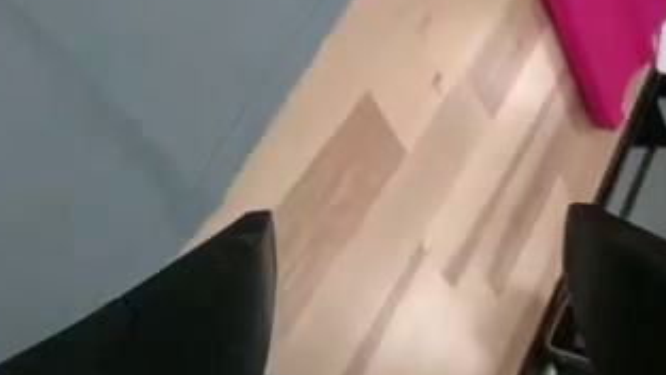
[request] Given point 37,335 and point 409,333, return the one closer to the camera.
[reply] point 37,335
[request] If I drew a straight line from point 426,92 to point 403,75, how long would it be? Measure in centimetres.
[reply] 2.3 centimetres
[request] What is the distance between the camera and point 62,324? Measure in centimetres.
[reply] 25.2 centimetres
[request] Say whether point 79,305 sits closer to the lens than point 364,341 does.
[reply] yep
